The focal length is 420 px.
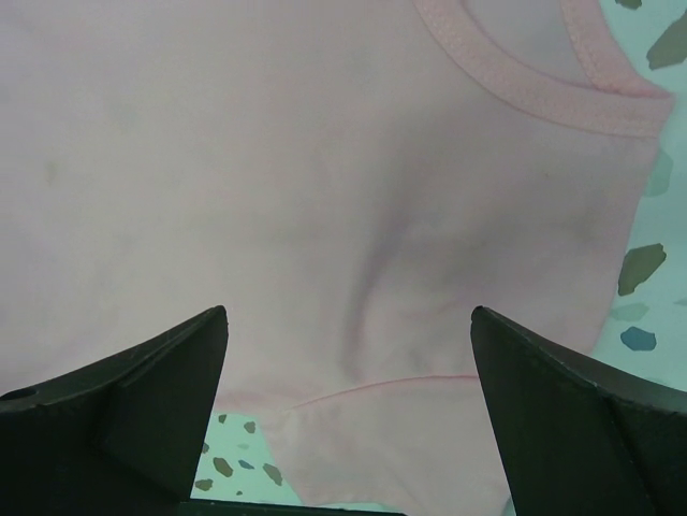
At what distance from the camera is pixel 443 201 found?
0.192 m

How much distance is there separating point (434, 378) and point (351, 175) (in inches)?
4.64

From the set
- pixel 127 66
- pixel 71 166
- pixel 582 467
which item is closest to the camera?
pixel 582 467

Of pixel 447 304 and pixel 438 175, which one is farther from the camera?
pixel 447 304

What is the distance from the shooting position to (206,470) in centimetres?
31.2

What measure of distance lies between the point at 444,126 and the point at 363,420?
174mm

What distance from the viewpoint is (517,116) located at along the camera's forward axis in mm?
172

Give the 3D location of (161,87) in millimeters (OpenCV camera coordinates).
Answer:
(-93, -86, 205)

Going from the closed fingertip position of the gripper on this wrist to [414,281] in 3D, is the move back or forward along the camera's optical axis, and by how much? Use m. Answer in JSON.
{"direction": "forward", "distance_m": 0.062}

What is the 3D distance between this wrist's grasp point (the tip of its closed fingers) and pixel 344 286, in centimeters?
7.4

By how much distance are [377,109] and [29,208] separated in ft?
0.731

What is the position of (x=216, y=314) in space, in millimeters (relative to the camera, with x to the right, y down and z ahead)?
(-44, 16, 137)

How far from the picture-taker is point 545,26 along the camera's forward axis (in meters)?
0.157

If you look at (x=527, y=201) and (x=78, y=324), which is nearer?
(x=527, y=201)

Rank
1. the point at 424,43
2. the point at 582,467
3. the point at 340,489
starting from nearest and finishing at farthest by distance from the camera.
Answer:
1. the point at 582,467
2. the point at 424,43
3. the point at 340,489

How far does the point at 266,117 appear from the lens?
198 millimetres

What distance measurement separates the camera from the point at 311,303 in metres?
0.232

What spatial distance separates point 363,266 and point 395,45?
10.1 cm

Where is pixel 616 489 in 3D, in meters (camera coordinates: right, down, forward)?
(0.044, 0.037, 0.069)

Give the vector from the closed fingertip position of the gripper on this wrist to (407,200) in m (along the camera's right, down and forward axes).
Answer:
(0.027, -0.048, 0.047)

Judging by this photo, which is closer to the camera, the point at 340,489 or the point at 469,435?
the point at 469,435

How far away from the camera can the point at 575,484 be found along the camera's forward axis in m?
0.080

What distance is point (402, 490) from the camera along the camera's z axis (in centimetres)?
27.0

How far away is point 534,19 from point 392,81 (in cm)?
5.8

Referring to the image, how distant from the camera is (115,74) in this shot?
8.19 inches

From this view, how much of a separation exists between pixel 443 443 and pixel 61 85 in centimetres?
28.7

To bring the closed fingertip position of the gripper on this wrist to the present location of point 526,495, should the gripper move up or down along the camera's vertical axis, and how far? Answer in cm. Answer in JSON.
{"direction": "down", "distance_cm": 3.9}
